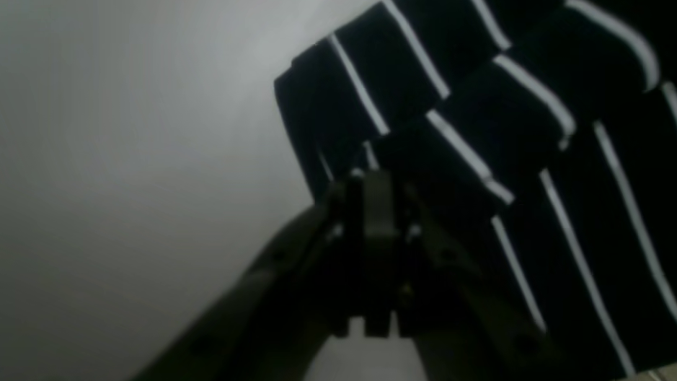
From the lens, the spot at pixel (335,350) is about 20.7 cm away.
From where the picture was taken, the spot at pixel (496,319) is about 6.4 cm away.
The distance from the camera to the spot at pixel (529,283) is 16.8 cm.
In the real scene, the spot at pixel (138,346) and the spot at pixel (161,229) are separated by 8.4 cm, point to point.
From the lens, the spot at pixel (161,229) is about 22.7 cm away.
Looking at the spot at pixel (384,369) and the spot at pixel (21,69), the one further back is the spot at pixel (21,69).
The distance between the lens and the spot at pixel (138,346) is 25.0 cm.
The distance from the spot at pixel (496,319) to the spot at pixel (529,283) is 12.1 cm.
